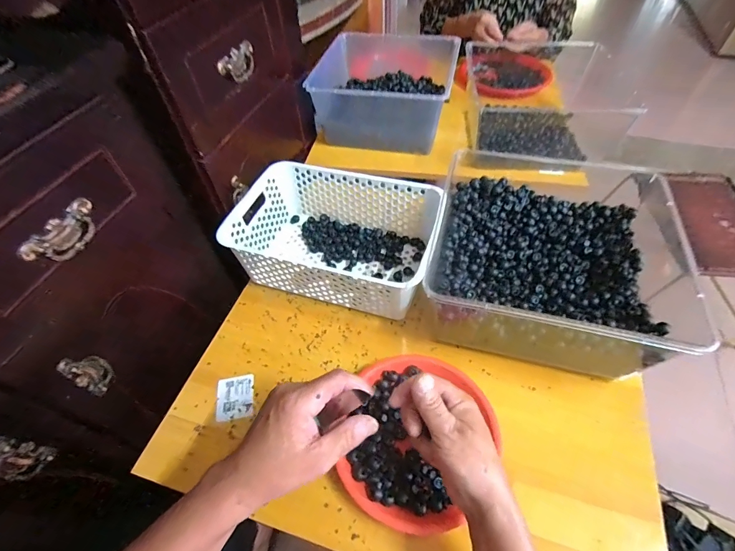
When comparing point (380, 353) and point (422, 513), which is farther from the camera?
point (380, 353)

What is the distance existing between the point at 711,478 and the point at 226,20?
1443 mm

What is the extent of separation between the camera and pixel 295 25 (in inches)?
27.85

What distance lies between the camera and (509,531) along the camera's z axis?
293 millimetres

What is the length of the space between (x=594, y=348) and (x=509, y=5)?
1.085 metres

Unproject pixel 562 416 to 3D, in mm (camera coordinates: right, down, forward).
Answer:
(249, 180, 464)

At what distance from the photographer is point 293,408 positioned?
30.6 cm

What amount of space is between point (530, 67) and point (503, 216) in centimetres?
71.9

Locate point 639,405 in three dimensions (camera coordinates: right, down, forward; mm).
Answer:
(345, 165, 463)

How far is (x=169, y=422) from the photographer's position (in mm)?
482

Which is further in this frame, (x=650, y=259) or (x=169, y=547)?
(x=650, y=259)

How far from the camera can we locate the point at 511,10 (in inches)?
41.98

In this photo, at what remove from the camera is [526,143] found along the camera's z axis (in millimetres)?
801

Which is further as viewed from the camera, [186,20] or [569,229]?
[569,229]

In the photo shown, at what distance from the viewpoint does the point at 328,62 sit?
0.847m

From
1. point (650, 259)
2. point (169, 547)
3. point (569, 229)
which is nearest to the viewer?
point (169, 547)

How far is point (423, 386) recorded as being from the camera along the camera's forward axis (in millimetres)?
327

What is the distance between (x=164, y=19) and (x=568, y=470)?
28.35 inches

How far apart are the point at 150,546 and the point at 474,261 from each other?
1.587ft

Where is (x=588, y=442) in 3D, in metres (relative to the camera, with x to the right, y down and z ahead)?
(0.269, 0.204, 0.443)

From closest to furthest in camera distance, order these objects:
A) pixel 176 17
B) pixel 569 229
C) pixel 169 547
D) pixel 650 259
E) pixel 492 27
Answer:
pixel 169 547, pixel 176 17, pixel 569 229, pixel 650 259, pixel 492 27

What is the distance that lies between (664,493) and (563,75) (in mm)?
1490

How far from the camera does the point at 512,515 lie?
29.8cm
